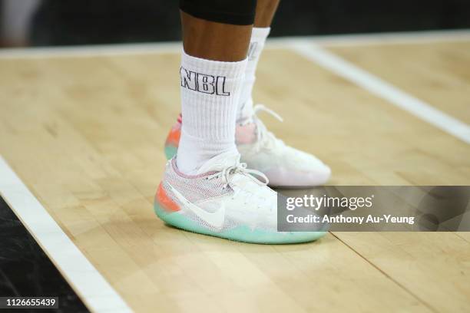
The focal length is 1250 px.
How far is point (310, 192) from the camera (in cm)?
246.8
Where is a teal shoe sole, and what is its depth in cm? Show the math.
Position in the image: (238, 230)
Opposite edges: (157, 215), (324, 235)
Size in the image = √((324 − 157)² + (235 − 215)²) = 168 px
Physical size ≈ 29.7 cm
Distance from the camera = focal length × physical size / size in the image = 1250 × 29.7 / 168 = 221.0 cm
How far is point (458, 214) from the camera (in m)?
2.37
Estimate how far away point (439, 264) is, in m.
2.16
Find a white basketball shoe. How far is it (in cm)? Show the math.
Position in the image: (223, 202)
Opposite edges: (160, 184), (323, 233)
Size in the image = √((323 − 160)² + (233 − 184)²) = 170 px
Physical size ≈ 30.0 cm
Distance from the camera = focal length × physical size / size in the image = 1250 × 30.0 / 170 = 220.6 cm
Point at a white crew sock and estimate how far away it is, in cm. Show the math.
Position in the image: (207, 110)
Opposite edges: (196, 172), (216, 60)
Size in the image = √((216 − 196)² + (172 − 60)²) = 114 px
Physical size ≈ 19.8 cm
Distance from the camera = focal length × physical size / size in the image = 1250 × 19.8 / 114 = 217.1 cm
